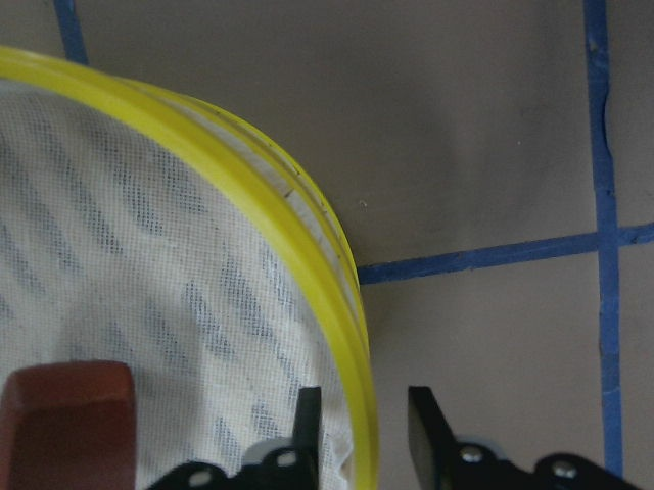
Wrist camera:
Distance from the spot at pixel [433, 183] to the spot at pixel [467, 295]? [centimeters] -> 6.1 centimeters
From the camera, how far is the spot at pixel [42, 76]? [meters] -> 0.114 meters
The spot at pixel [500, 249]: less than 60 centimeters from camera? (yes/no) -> Yes
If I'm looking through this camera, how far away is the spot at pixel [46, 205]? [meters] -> 0.181 meters
